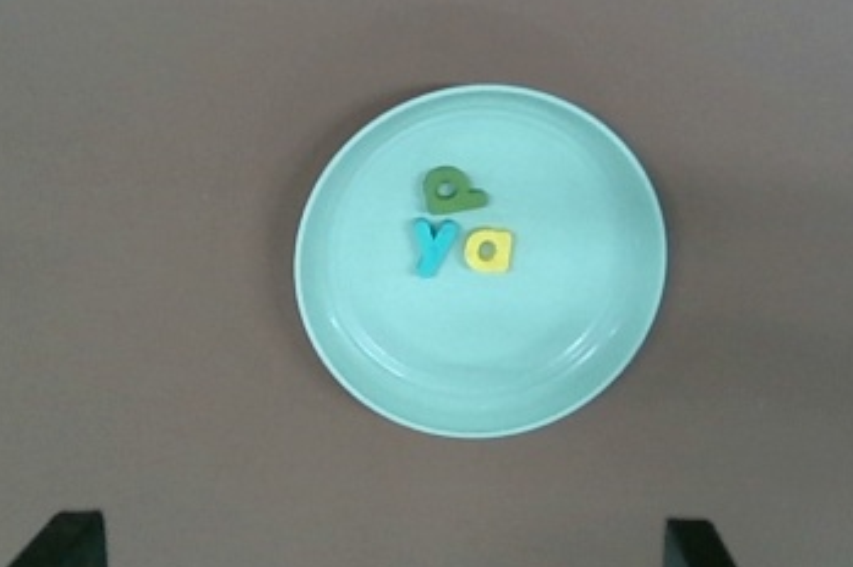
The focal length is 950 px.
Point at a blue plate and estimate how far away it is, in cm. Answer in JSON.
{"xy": [475, 350], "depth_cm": 53.7}
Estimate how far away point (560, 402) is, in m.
0.532
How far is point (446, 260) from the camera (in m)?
0.522
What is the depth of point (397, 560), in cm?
57.4
